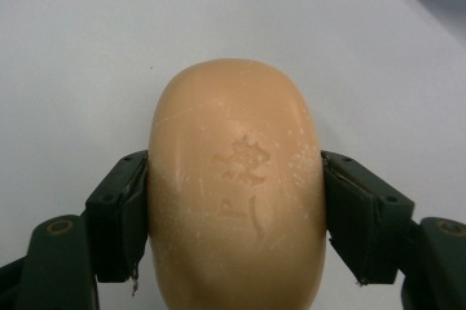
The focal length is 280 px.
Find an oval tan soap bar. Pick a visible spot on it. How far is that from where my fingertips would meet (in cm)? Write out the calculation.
Where the fingertips would meet: pixel (232, 171), depth ≈ 11.2 cm
Oval tan soap bar: pixel (236, 203), depth ≈ 6.9 cm
Forward = object depth − fingertip depth = 6.9 − 11.2 = -4.3 cm
Right of the fingertips ≈ -0.3 cm
Down from the fingertips ≈ 0.5 cm
Total distance = √(forward² + right² + down²) = √((-4.3)² + (-0.3)² + 0.5²) = 4.3 cm
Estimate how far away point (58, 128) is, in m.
0.156
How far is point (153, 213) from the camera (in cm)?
7.7
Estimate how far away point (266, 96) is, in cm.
7.7
